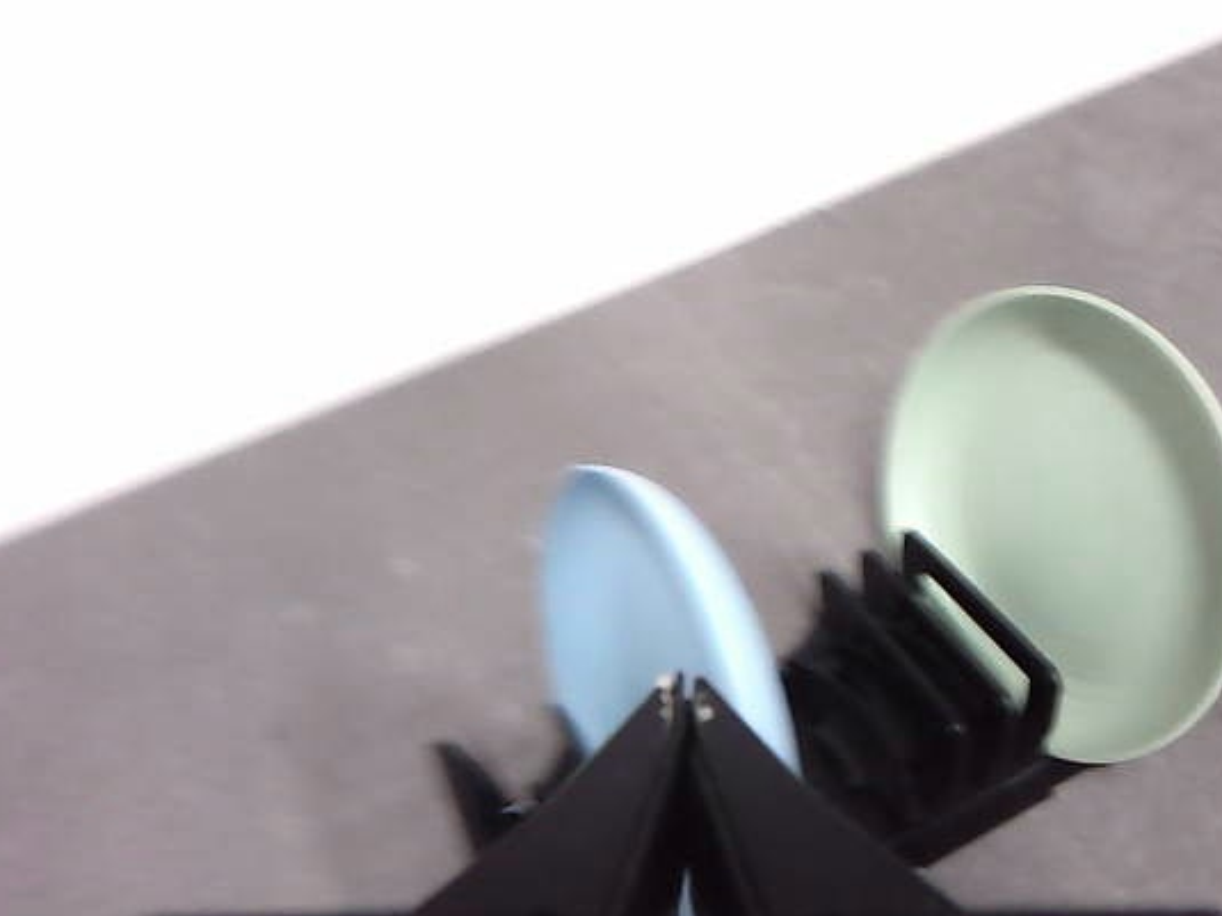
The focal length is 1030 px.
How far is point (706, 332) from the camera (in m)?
0.766
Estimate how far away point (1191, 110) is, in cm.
87.7
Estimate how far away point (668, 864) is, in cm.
10.6
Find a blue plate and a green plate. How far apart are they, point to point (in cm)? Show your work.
Blue plate: pixel (649, 604), depth ≈ 43.2 cm
Green plate: pixel (1065, 455), depth ≈ 46.8 cm
Offset in the image plane ≈ 19.7 cm
Depth offset = 46.8 - 43.2 = 3.6 cm
Total distance = sqrt(offset in the image plane^2 + depth offset^2) = sqrt(19.7^2 + 3.6^2) = 20.0 cm
